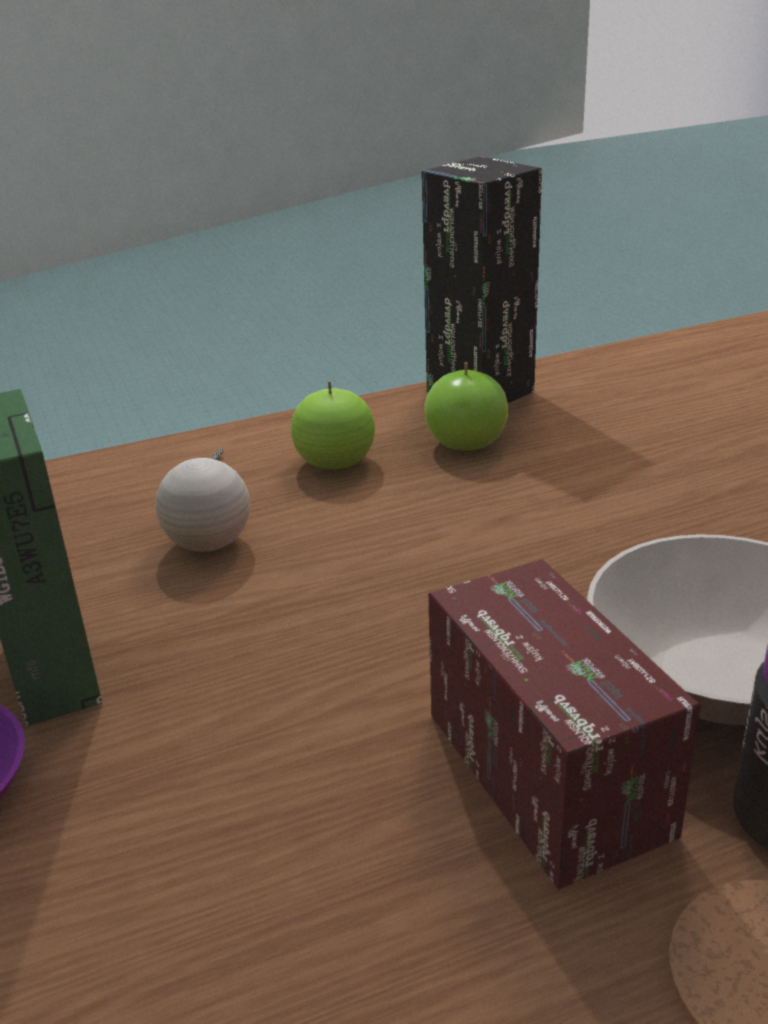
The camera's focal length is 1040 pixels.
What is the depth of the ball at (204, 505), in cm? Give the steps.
Real size ~ 6.3 cm
Edge pixels: (155, 505), (249, 505)
Apparent size = 249 - 155 = 94 px
Distance from the camera = focal length * real size / apparent size = 1040 * 6.3 / 94 = 69.7 cm
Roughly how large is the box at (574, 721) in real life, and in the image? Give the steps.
Real size ~ 15.5 cm
Edge pixels: (471, 580), (663, 844)
Apparent size = sqrt((663 - 471)**2 + (844 - 580)**2) = 326 px
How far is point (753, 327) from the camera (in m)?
1.043
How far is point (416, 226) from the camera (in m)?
4.328
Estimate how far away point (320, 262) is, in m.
3.959
